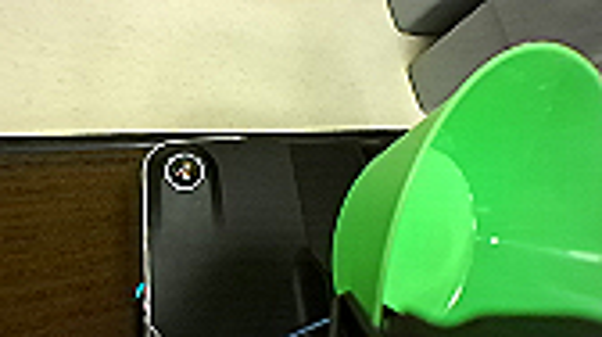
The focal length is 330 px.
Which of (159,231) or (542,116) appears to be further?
(159,231)

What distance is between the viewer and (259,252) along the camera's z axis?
472 mm

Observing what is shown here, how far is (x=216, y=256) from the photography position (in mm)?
451

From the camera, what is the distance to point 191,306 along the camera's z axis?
0.420 m

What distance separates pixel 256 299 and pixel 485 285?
332 millimetres

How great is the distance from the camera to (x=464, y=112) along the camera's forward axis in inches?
6.41

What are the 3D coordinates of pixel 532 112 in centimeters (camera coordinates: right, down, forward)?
(11.9, -2.9, 16.7)

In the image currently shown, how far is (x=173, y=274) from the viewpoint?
16.71 inches

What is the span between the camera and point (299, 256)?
48.8 cm

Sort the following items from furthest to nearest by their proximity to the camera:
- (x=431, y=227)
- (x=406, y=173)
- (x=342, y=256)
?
(x=431, y=227) → (x=342, y=256) → (x=406, y=173)

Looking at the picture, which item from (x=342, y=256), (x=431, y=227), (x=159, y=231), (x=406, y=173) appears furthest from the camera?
(x=159, y=231)

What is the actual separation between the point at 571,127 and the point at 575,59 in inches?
1.36

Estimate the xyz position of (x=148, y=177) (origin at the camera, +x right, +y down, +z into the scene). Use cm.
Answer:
(-21.0, 1.2, 44.9)

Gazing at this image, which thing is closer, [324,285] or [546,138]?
[546,138]

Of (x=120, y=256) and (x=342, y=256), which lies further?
(x=120, y=256)

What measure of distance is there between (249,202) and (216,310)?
154 mm

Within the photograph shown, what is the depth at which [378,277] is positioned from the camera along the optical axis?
125 mm

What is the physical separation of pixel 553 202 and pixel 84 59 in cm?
76.7

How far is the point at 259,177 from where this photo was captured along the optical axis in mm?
518

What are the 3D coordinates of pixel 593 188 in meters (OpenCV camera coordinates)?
(0.153, 0.010, 0.169)

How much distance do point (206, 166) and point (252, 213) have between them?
0.099 metres

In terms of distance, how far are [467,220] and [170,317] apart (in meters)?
0.372

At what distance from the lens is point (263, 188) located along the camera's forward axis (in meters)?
0.513
